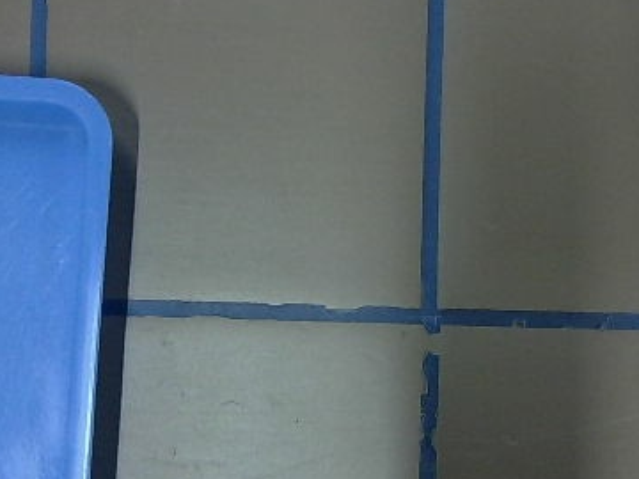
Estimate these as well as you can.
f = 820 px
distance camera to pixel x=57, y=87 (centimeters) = 47.8
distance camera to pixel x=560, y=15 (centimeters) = 47.9
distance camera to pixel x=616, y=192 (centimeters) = 48.0
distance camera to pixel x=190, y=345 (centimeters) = 50.5
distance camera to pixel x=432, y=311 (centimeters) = 49.2
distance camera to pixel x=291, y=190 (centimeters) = 49.6
